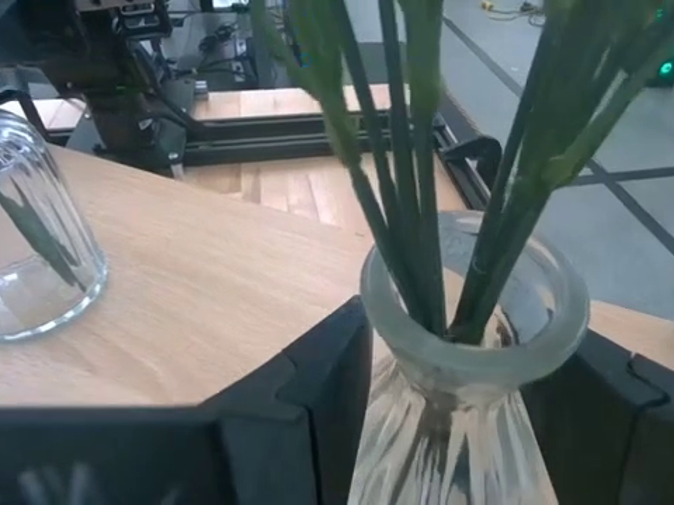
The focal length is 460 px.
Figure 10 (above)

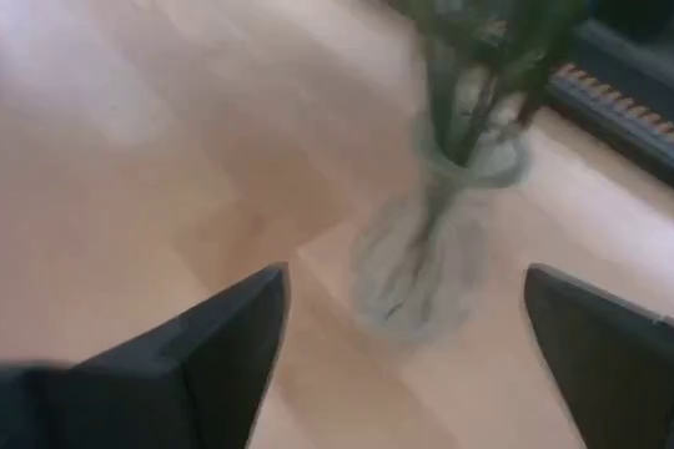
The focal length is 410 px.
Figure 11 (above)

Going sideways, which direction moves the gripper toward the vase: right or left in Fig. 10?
Left
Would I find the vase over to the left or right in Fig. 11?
Right
